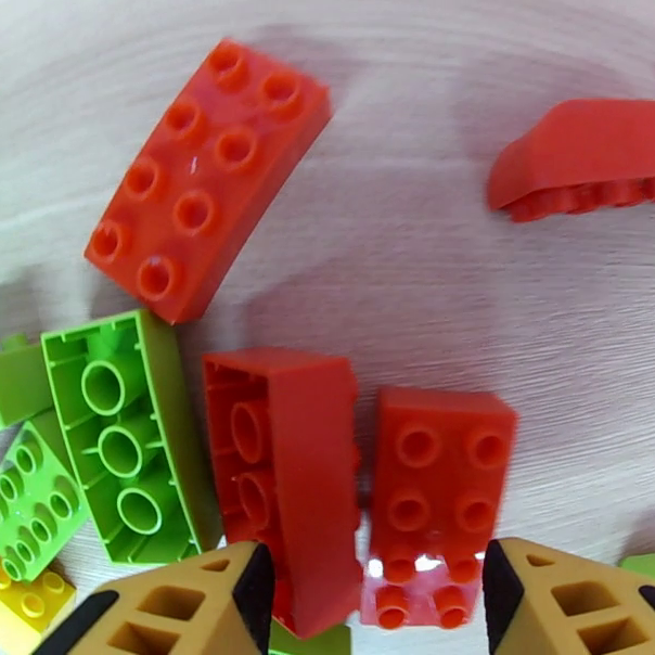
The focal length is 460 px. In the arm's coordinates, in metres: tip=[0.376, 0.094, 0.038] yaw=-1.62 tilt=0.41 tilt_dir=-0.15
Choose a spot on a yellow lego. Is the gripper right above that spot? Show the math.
Yellow lego: pixel (42, 596)
Spot straight below the gripper: (378, 542)
Offset right in the picture: about -0.117 m
Offset up in the picture: about -0.042 m
Picture right, in the arm's axes = (cos(yaw), sin(yaw)) = (cos(-1.62), sin(-1.62)) = (-0.049, -0.999)
Picture up, in the arm's axes = (-sin(yaw), cos(yaw)) = (0.999, -0.049)
Move = offset right * picture right + offset up * picture up = -0.117 * (-0.049, -0.999) + (-0.042) * (0.999, -0.049) = (-0.036, 0.119) m
Target = tip + move = (0.376, 0.094) + (-0.036, 0.119) = (0.340, 0.213) m
Length of the move = sqrt((-0.036)^2 + 0.119^2) = 0.124 m
Lined up (within 0.02 m)? 0.124 >= 0.02, so no
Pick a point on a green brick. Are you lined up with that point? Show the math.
Green brick: pixel (133, 442)
Spot straight below the gripper: (378, 542)
Offset right in the picture: about -0.059 m
Offset up in the picture: about 0.023 m
Picture right, in the arm's axes = (cos(yaw), sin(yaw)) = (cos(-1.62), sin(-1.62)) = (-0.049, -0.999)
Picture up, in the arm's axes = (-sin(yaw), cos(yaw)) = (0.999, -0.049)
Move = offset right * picture right + offset up * picture up = -0.059 * (-0.049, -0.999) + 0.023 * (0.999, -0.049) = (0.026, 0.058) m
Target = tip + move = (0.376, 0.094) + (0.026, 0.058) = (0.402, 0.152) m
Length of the move = sqrt(0.026^2 + 0.058^2) = 0.064 m
Lined up (within 0.02 m)? 0.064 >= 0.02, so no
